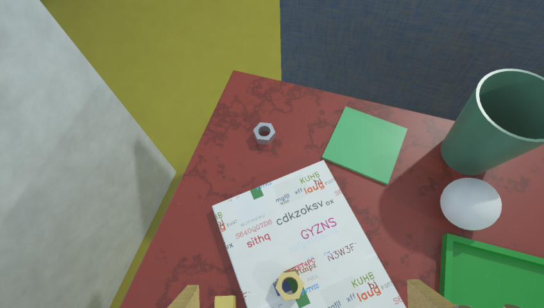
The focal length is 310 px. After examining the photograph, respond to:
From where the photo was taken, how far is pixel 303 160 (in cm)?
40.6

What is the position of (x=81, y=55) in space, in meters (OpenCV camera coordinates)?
(-0.365, -0.188, 0.600)

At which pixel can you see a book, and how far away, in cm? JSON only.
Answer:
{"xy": [303, 243], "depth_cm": 34.8}

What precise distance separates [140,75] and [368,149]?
118.7 centimetres

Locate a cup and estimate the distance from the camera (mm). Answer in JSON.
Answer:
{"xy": [508, 110], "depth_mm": 357}

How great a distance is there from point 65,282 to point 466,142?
33.17 inches

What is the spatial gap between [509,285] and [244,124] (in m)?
0.353

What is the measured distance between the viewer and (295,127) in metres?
0.429

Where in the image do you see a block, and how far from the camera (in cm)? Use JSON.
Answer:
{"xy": [225, 301], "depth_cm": 31.8}

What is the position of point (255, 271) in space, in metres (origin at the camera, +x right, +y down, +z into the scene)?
(-0.018, 0.126, 0.338)

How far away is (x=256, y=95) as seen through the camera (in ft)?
1.492

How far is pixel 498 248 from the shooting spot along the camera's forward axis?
337mm

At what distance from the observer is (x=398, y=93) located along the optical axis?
2.592 feet

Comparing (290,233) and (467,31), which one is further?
(467,31)

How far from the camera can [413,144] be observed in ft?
1.345

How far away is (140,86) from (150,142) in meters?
0.497

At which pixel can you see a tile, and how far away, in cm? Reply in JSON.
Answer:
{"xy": [365, 145], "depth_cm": 40.8}

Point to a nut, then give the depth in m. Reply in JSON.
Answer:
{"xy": [297, 280], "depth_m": 0.319}

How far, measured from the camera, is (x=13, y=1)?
1.512 ft

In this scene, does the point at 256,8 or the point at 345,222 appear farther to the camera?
the point at 256,8

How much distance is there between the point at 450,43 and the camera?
62.4cm

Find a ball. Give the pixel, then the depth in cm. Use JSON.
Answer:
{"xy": [471, 203], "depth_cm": 31.9}
